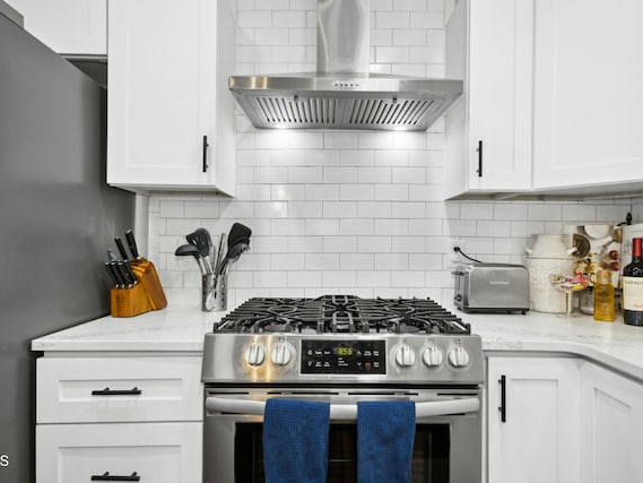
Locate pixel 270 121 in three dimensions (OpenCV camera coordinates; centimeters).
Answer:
(-24, -57, 206)

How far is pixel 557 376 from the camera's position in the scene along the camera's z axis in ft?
4.58

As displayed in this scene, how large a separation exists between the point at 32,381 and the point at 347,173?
153cm

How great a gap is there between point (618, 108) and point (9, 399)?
2.19 m

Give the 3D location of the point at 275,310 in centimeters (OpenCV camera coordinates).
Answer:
(-18, 27, 173)

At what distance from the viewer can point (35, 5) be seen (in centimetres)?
178

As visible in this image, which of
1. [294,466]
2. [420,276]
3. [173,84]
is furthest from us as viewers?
[420,276]

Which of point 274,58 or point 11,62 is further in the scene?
point 274,58

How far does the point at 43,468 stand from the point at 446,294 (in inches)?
69.4

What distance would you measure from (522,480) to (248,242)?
4.65 ft

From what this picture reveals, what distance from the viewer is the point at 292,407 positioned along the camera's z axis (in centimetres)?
130

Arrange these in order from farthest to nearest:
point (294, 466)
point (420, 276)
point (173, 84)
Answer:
point (420, 276) → point (173, 84) → point (294, 466)

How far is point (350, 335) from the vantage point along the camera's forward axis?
4.59 feet

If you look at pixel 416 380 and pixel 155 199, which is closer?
pixel 416 380

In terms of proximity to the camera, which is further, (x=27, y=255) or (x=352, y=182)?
(x=352, y=182)

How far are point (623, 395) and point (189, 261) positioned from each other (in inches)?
72.4

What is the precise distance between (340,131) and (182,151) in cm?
79

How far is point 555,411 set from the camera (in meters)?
1.39

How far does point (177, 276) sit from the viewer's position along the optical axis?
2191 mm

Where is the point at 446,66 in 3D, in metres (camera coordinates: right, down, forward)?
(0.62, -0.87, 2.13)

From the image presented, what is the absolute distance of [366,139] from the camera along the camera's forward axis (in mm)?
2188

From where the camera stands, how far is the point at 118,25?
1773mm

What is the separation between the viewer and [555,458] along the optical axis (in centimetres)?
138
